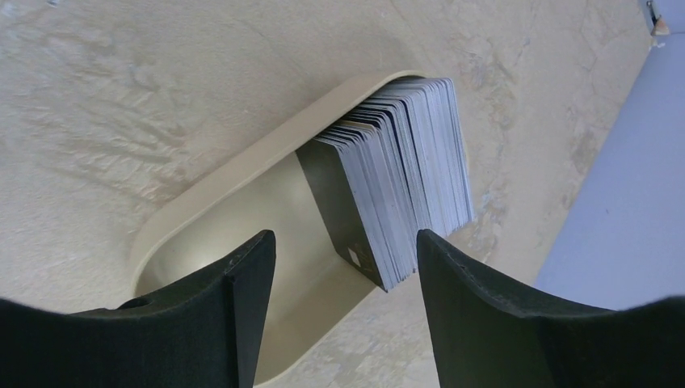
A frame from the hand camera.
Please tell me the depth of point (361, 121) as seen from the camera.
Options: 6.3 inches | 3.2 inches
6.3 inches

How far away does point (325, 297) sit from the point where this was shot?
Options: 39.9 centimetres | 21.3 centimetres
21.3 centimetres

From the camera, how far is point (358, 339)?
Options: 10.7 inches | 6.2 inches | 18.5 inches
10.7 inches

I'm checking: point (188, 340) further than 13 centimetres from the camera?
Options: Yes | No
No

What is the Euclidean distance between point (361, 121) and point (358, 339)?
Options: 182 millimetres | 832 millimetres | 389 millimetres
182 millimetres

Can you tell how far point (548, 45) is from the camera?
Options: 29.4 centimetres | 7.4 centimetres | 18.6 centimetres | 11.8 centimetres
29.4 centimetres

